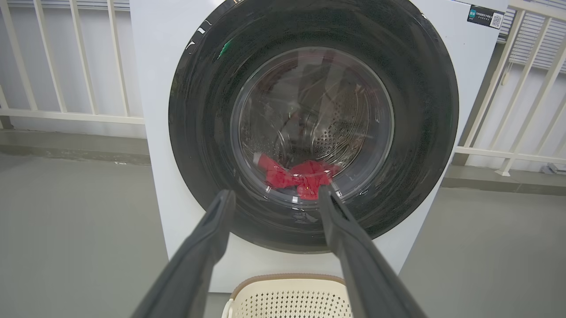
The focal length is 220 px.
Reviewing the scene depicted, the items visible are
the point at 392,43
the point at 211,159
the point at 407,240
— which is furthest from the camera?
the point at 407,240

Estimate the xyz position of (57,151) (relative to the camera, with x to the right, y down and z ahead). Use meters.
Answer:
(-1.074, -0.014, 0.986)

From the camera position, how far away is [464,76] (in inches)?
13.74

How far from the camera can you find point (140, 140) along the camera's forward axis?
3.684 feet

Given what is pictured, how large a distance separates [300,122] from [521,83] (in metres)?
1.29

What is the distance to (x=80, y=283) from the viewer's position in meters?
0.51

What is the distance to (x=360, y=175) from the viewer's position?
0.43 m

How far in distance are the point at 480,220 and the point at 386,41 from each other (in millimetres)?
1098

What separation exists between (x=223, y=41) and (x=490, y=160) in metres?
1.59

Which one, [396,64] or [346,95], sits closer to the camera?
[396,64]

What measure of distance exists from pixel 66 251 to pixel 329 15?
880 millimetres

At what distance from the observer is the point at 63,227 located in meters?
0.67

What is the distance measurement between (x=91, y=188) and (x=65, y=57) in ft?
1.91

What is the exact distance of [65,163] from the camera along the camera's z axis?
3.371 ft

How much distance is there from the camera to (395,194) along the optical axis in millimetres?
385

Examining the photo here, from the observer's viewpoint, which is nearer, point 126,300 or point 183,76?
point 183,76

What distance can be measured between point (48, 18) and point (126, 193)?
792 millimetres

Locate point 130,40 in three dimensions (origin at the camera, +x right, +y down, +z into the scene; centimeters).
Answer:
(-62.1, -46.7, 85.8)

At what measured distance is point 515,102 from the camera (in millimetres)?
1033

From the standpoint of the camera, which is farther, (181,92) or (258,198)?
(258,198)

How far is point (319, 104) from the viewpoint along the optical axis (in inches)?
15.76

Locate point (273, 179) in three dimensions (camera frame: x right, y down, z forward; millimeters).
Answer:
(-17, 53, 454)

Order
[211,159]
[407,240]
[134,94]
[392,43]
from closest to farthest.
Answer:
1. [392,43]
2. [211,159]
3. [407,240]
4. [134,94]
